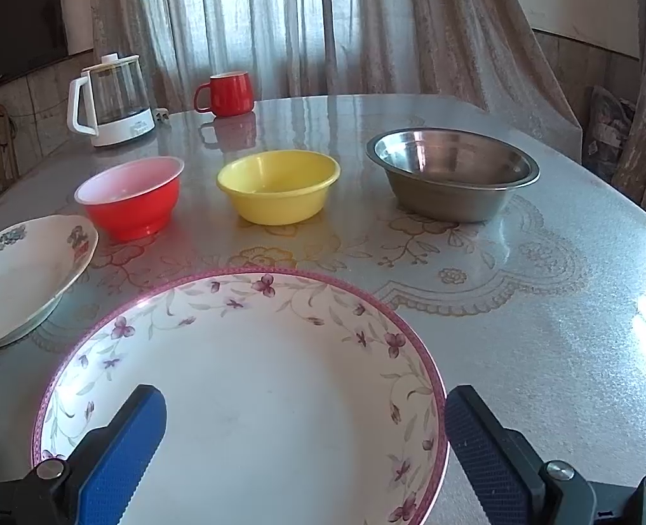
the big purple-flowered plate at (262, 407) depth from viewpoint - 18.9 cm
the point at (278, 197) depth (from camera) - 31.4 cm
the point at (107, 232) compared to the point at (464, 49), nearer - the point at (107, 232)
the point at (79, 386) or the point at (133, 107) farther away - the point at (133, 107)
